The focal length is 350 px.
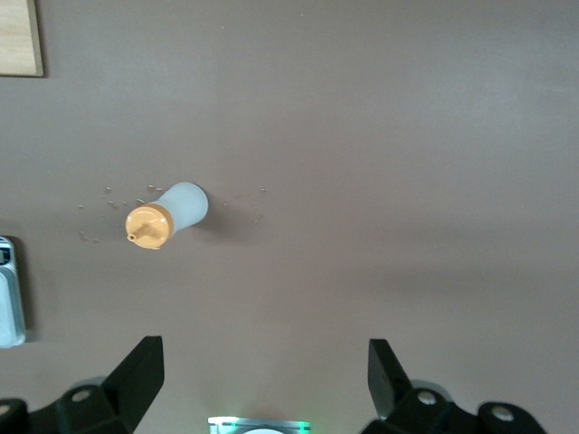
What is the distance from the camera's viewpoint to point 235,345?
641mm

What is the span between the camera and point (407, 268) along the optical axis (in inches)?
23.68

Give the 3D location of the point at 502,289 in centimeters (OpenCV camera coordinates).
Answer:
(36.8, 12.5, 60.8)

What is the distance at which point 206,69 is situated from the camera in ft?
1.747

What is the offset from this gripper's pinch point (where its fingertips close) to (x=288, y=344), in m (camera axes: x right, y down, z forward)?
(0.004, 0.169, 0.474)

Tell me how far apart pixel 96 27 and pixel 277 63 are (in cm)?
27.7

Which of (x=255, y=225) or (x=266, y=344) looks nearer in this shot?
(x=255, y=225)

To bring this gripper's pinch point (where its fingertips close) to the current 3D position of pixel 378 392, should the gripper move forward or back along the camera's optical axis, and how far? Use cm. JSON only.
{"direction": "back", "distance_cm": 3.2}

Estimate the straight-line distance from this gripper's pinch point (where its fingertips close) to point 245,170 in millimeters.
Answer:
432

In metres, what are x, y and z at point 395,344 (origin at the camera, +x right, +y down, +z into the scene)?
(0.189, 0.228, 0.635)

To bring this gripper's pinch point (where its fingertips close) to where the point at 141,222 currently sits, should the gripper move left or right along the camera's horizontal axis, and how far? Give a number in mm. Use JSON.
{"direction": "left", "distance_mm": 170}

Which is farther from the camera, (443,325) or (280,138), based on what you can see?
(443,325)

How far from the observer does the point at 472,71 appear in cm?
52.8

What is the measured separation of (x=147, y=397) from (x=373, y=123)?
19.82 inches

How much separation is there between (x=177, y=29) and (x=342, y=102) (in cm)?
27.1

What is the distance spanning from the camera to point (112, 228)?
1.946ft

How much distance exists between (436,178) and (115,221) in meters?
0.539

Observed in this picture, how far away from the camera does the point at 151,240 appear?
0.422 meters

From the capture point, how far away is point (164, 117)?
0.550 meters

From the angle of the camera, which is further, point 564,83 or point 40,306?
point 40,306

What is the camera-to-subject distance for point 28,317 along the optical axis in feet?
2.078

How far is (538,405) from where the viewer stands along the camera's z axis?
0.660 meters

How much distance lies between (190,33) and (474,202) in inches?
20.47

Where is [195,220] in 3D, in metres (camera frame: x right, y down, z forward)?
(-0.150, 0.002, 0.545)

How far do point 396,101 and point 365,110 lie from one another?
1.98 inches
